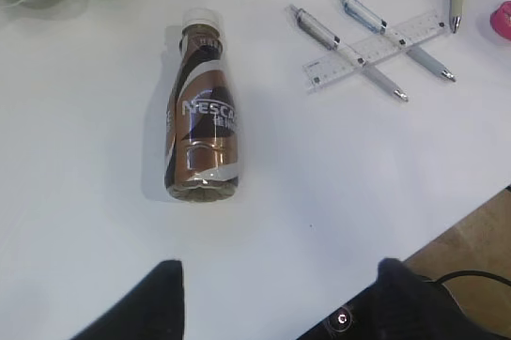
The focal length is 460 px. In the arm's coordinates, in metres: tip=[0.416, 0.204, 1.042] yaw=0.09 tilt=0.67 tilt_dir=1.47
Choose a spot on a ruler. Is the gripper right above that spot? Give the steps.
Ruler: pixel (326, 70)
Spot straight below the gripper: (225, 302)
Gap right in the picture ≈ 0.086 m
Gap up in the picture ≈ 0.213 m
Picture right, in the arm's axes = (cos(yaw), sin(yaw)) = (cos(0.09), sin(0.09)) = (0.996, 0.090)
Picture up, in the arm's axes = (-sin(yaw), cos(yaw)) = (-0.090, 0.996)
Move = gap right * picture right + gap up * picture up = 0.086 * (0.996, 0.090) + 0.213 * (-0.090, 0.996) = (0.066, 0.220) m
New position = tip + move = (0.416, 0.204) + (0.066, 0.220) = (0.482, 0.424) m
Distance to move = sqrt(0.066^2 + 0.220^2) = 0.230 m
Lined up (within 0.02 m)? 0.230 >= 0.02, so no
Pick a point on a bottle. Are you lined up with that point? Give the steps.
Bottle: pixel (201, 174)
Spot straight below the gripper: (225, 302)
Gap right in the picture ≈ -0.025 m
Gap up in the picture ≈ 0.092 m
Picture right, in the arm's axes = (cos(yaw), sin(yaw)) = (cos(0.09), sin(0.09)) = (0.996, 0.090)
Picture up, in the arm's axes = (-sin(yaw), cos(yaw)) = (-0.090, 0.996)
Move = gap right * picture right + gap up * picture up = -0.025 * (0.996, 0.090) + 0.092 * (-0.090, 0.996) = (-0.033, 0.089) m
New position = tip + move = (0.416, 0.204) + (-0.033, 0.089) = (0.383, 0.293) m
Distance to move = sqrt((-0.033)^2 + 0.089^2) = 0.095 m
Lined up (within 0.02 m)? 0.095 >= 0.02, so no
